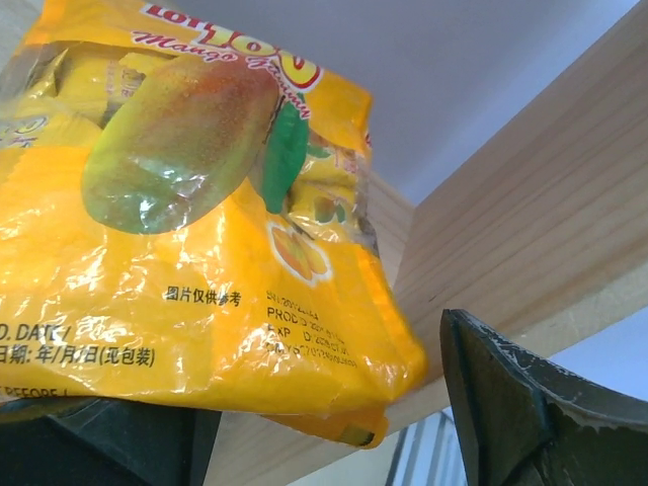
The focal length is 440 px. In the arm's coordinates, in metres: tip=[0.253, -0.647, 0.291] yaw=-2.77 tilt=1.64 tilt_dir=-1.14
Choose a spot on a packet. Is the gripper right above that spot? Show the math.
Packet: at (148, 275)
Spot straight below the gripper: (339, 320)
Error right in the image ≈ -0.061 m
Error up in the image ≈ -0.030 m (as if seen from straight overhead; perspective puts the point's pixel above the landing spot)
Image right, in the arm's axes = (cos(yaw), sin(yaw)) = (cos(-2.77), sin(-2.77)) = (-0.932, -0.363)
Image up, in the arm's axes = (-sin(yaw), cos(yaw)) = (0.363, -0.932)
Move = error right × image right + error up × image up = -0.061 × (-0.932, -0.363) + (-0.030) × (0.363, -0.932) = (0.046, 0.050) m
Goal = tip + move = (0.253, -0.647) + (0.046, 0.050) = (0.299, -0.597) m
Length of the move = √(0.046² + 0.050²) = 0.068 m
Lined up (within 0.02 m)? 0.068 ≥ 0.02, so no
